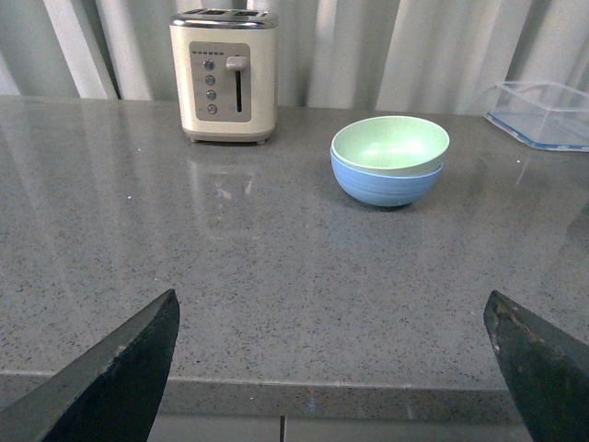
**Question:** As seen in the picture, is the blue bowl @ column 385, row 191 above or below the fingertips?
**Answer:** In the picture, the blue bowl @ column 385, row 191 is above the fingertips.

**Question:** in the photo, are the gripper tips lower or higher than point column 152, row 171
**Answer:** The gripper tips are lower in the photo.

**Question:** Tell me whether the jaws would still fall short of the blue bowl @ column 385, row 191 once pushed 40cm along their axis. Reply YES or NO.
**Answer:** NO

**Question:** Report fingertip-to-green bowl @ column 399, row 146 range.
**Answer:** About 42.2cm.

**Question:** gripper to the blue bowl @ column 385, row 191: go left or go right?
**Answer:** Should be right.

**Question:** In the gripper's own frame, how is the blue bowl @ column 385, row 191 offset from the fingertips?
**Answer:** Move 9.1cm right, 9.9cm down and 29.1cm forward.

